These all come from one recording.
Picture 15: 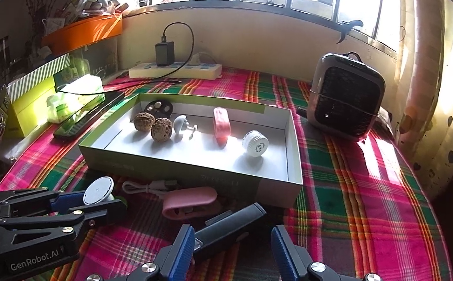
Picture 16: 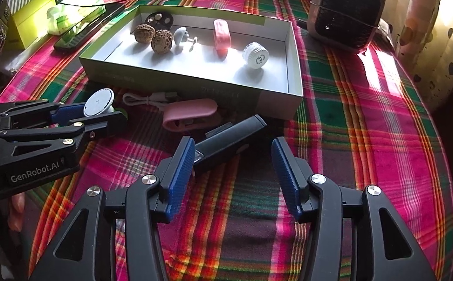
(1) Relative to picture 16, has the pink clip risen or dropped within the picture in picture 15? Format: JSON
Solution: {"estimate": "dropped"}
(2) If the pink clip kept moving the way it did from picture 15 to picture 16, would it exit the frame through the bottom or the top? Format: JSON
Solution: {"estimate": "the top"}
